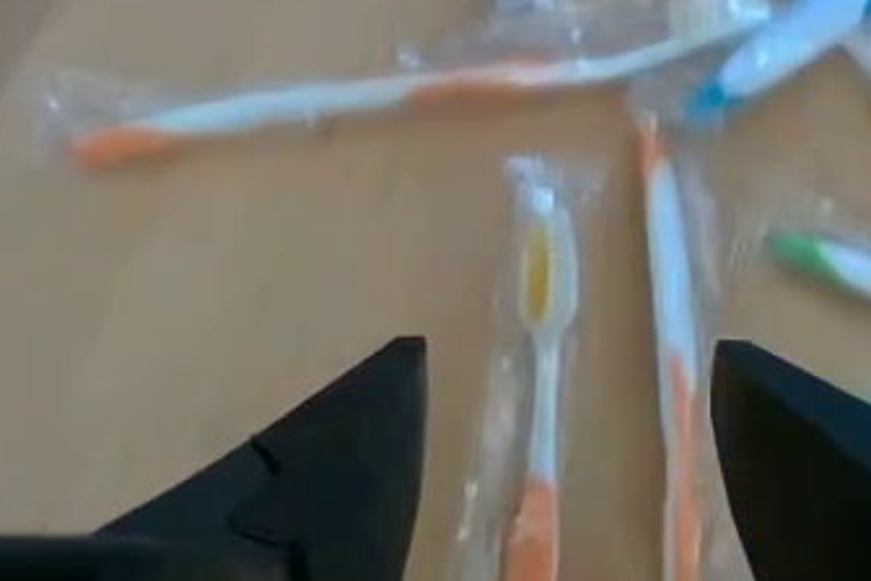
Along the approach direction, how far is the wrapped orange toothbrush at (548, 377) past the fingertips? [centimetres] Round it. Number only.
=> 9
Find how much the wrapped orange toothbrush at (548, 377) is above or below the end effector axis, per the wrist camera. [centimetres] Round it. Number only. Count down as positive.
=> 5
